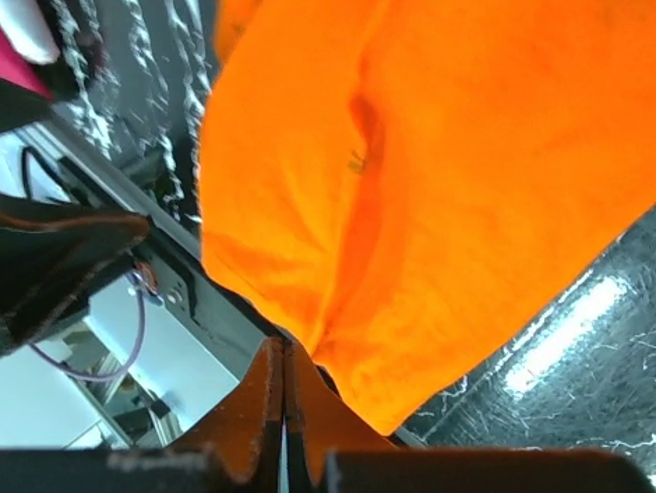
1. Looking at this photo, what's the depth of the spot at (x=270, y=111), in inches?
9.5 inches
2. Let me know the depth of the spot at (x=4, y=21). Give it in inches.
13.6 inches
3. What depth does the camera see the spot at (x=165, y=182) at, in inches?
15.7 inches
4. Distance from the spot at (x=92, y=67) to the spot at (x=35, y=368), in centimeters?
235.3 centimeters
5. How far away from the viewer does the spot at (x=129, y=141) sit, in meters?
0.405 meters
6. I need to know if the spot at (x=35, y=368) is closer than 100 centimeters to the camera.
no
